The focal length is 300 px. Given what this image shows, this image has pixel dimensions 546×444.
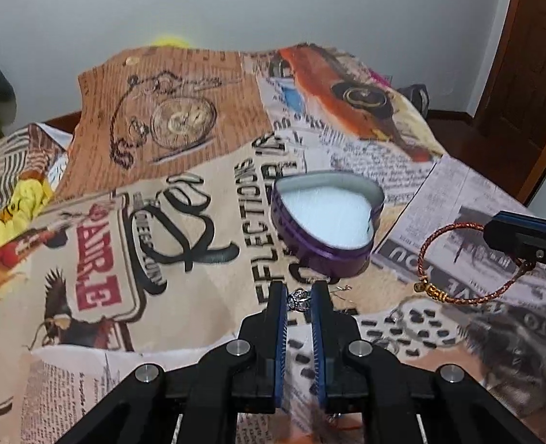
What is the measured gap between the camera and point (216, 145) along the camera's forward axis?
18.98 inches

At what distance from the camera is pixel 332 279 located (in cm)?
23.0

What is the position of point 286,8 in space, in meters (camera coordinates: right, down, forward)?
(0.042, -1.007, 1.152)

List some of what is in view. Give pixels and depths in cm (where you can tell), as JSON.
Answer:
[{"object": "open heart-shaped purple tin", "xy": [328, 219], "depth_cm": 24.4}, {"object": "small silver charm", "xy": [300, 299]}, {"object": "bed", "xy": [183, 243], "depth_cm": 26.3}]

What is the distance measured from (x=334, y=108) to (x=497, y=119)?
1.75 m

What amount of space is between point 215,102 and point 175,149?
12.6cm

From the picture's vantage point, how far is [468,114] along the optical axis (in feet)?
6.00

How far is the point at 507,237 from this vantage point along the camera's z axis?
0.409ft

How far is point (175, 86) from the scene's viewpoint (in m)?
0.55

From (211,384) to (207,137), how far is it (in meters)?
0.48

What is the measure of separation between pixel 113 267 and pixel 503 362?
1.020ft

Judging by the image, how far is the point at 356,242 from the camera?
0.22 metres

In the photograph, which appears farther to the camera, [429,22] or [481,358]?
[429,22]

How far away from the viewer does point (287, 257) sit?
0.787ft

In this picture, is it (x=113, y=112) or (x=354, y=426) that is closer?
(x=354, y=426)

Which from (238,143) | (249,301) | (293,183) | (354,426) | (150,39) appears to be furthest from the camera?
(150,39)

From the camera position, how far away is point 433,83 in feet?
5.31

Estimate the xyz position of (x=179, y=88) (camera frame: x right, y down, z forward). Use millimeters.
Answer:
(-196, -270, 547)
